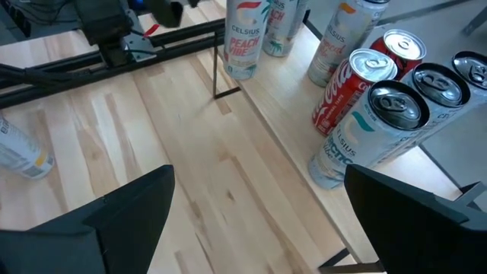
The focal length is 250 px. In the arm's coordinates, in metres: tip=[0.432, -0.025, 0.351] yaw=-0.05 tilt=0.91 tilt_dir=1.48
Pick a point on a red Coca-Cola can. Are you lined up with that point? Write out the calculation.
Red Coca-Cola can: at (369, 68)
Where the gripper would land if it went straight down: (237, 258)
Offset right in the picture ≈ 0.136 m
Offset up in the picture ≈ 0.168 m
Picture right, in the arm's axes = (cos(yaw), sin(yaw)) = (cos(-0.05), sin(-0.05)) = (0.999, -0.050)
Picture up, in the arm's axes = (-sin(yaw), cos(yaw)) = (0.050, 0.999)
Move = offset right * picture right + offset up * picture up = 0.136 * (0.999, -0.050) + 0.168 * (0.050, 0.999) = (0.144, 0.161) m
Goal = tip + move = (0.432, -0.025) + (0.144, 0.161) = (0.576, 0.136) m
Length of the move = sqrt(0.144^2 + 0.161^2) = 0.216 m
Lined up (within 0.02 m)? 0.216 >= 0.02, so no
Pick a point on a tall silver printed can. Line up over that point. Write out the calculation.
Tall silver printed can: at (247, 12)
Where the gripper would land if it went straight down: (237, 258)
Offset right in the picture ≈ -0.001 m
Offset up in the picture ≈ 0.255 m
Picture right, in the arm's axes = (cos(yaw), sin(yaw)) = (cos(-0.05), sin(-0.05)) = (0.999, -0.050)
Picture up, in the arm's axes = (-sin(yaw), cos(yaw)) = (0.050, 0.999)
Move = offset right * picture right + offset up * picture up = -0.001 * (0.999, -0.050) + 0.255 * (0.050, 0.999) = (0.012, 0.255) m
Goal = tip + move = (0.432, -0.025) + (0.012, 0.255) = (0.444, 0.230) m
Length of the move = sqrt(0.012^2 + 0.255^2) = 0.255 m
Already lined up (within 0.02 m)? 0.255 >= 0.02, so no
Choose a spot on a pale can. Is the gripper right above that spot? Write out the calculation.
Pale can: at (358, 14)
Where the gripper would land if it went straight down: (237, 258)
Offset right in the picture ≈ 0.135 m
Offset up in the picture ≈ 0.245 m
Picture right, in the arm's axes = (cos(yaw), sin(yaw)) = (cos(-0.05), sin(-0.05)) = (0.999, -0.050)
Picture up, in the arm's axes = (-sin(yaw), cos(yaw)) = (0.050, 0.999)
Move = offset right * picture right + offset up * picture up = 0.135 * (0.999, -0.050) + 0.245 * (0.050, 0.999) = (0.147, 0.238) m
Goal = tip + move = (0.432, -0.025) + (0.147, 0.238) = (0.579, 0.213) m
Length of the move = sqrt(0.147^2 + 0.238^2) = 0.280 m
Lined up (within 0.02 m)? 0.280 >= 0.02, so no
